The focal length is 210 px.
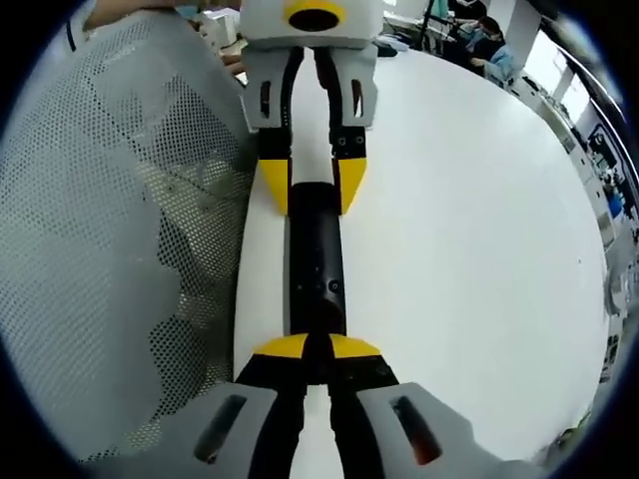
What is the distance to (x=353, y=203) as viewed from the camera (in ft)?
0.589

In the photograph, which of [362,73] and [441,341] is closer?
[362,73]

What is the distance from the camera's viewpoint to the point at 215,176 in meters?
0.180

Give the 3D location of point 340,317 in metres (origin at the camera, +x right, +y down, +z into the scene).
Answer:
(0.015, 0.051, 0.132)

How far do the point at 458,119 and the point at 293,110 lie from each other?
10.62 inches

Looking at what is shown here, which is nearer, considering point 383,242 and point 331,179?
point 383,242

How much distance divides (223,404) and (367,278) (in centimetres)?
13.1

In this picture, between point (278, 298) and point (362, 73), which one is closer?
point (362, 73)

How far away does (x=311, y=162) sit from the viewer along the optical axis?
196 mm

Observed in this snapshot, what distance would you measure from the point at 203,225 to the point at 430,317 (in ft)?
0.667

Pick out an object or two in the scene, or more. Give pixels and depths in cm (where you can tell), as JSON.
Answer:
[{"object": "remote", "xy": [317, 248], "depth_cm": 14.8}, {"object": "mesh", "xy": [110, 200]}]

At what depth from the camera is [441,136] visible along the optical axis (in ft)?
0.737

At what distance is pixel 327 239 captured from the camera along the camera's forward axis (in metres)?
0.152

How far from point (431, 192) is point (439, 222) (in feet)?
0.112

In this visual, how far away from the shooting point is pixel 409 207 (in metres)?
0.179

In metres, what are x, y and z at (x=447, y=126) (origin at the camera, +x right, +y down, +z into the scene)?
(0.194, -0.170, 0.236)

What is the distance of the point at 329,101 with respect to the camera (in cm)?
12.6

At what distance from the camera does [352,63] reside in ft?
0.333
